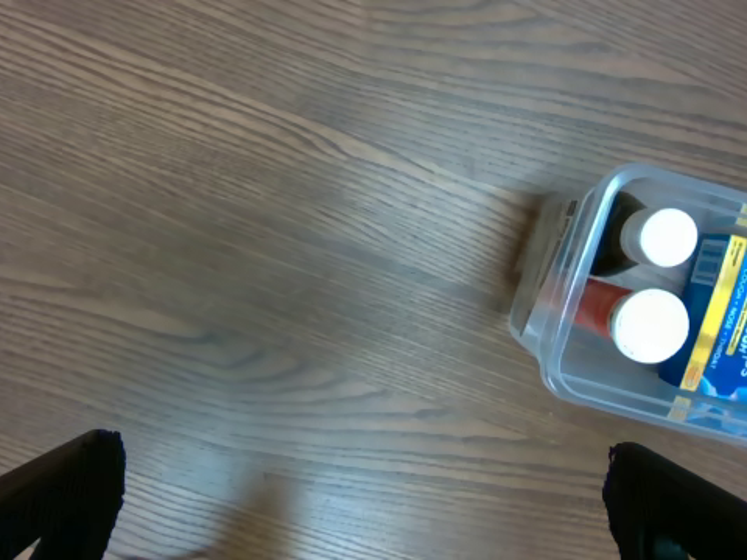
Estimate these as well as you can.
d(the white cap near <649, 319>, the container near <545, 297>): 0.063 m
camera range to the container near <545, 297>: 0.284 m
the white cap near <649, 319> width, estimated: 0.037 m
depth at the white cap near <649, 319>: 0.227 m
